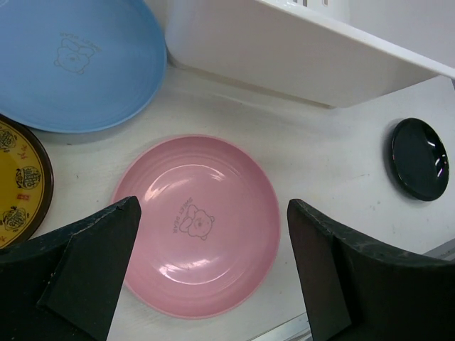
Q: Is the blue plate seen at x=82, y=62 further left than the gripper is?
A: yes
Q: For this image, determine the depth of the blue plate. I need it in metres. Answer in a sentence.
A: It's roughly 0.307 metres from the lens.
